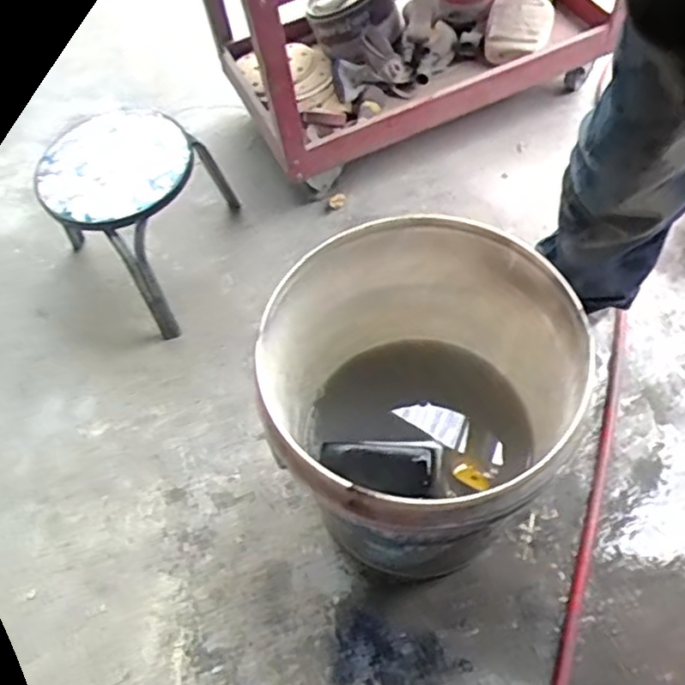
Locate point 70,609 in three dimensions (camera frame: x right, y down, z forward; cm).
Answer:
(-34.0, 33.4, 82.3)

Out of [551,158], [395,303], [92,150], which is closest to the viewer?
[395,303]

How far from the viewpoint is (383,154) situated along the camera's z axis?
3.577 ft

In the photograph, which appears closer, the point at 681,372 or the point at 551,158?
the point at 681,372

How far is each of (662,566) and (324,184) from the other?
0.742 m

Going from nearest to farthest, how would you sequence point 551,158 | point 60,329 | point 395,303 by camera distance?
point 395,303, point 60,329, point 551,158

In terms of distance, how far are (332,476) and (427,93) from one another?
2.484 ft

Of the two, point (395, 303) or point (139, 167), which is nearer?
point (395, 303)

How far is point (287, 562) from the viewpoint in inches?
33.05

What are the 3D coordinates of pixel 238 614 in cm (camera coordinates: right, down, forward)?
(-12.9, 33.5, 81.0)

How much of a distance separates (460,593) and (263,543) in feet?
0.839

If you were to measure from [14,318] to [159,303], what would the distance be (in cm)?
26.8

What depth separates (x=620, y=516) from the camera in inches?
32.93

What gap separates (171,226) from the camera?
1111 mm

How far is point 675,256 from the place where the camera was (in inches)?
40.57

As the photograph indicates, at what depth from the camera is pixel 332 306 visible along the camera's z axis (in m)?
0.752

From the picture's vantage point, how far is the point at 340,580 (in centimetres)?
82.3

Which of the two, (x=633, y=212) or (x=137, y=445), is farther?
(x=137, y=445)

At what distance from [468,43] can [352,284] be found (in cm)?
63.8

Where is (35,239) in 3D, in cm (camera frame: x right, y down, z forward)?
(-51.5, -17.2, 110.2)

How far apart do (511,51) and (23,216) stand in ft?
2.840

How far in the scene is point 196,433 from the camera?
939mm

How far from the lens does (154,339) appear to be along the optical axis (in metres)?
1.013
